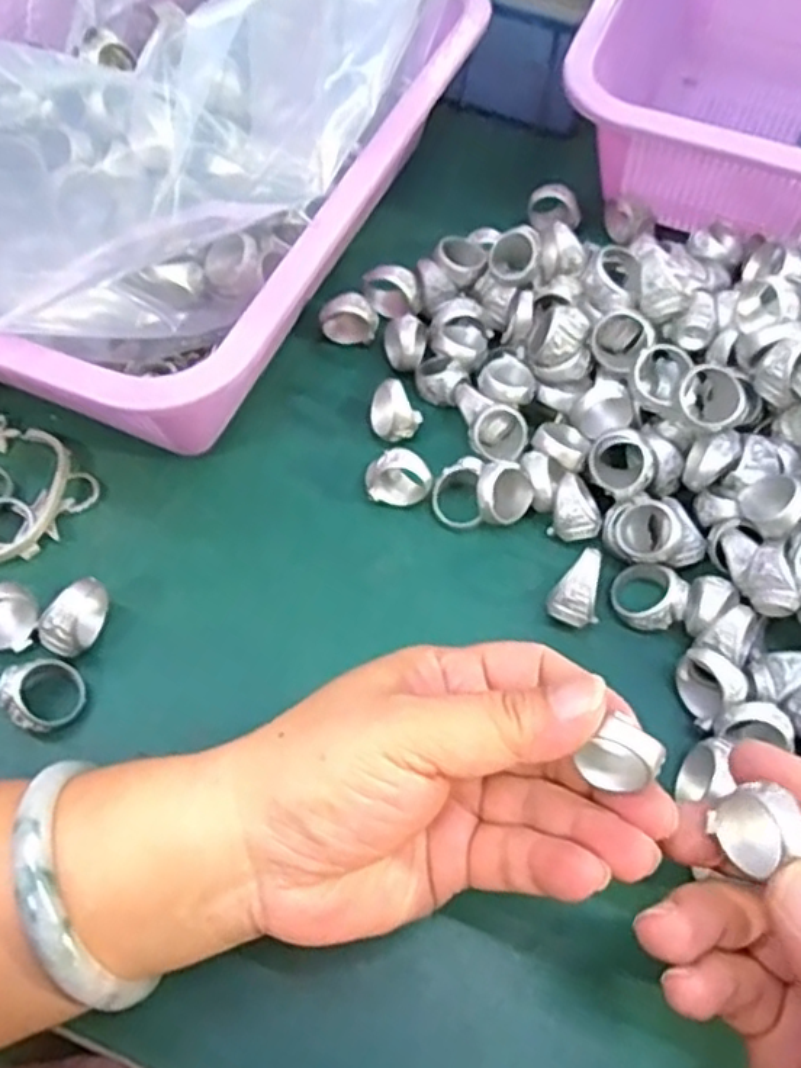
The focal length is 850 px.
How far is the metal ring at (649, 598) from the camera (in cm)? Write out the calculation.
Endpoints: (609, 598), (687, 598)
Physical span ≈ 3.1 cm
Apparent span = 687 - 609 = 78 px
Depth = focal length × physical span / apparent span = 850 × 3.1 / 78 = 33.8 cm
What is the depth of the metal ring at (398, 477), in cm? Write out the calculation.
Endpoints: (364, 477), (433, 477)
Physical span ≈ 2.9 cm
Apparent span = 433 - 364 = 69 px
Depth = focal length × physical span / apparent span = 850 × 2.9 / 69 = 35.7 cm
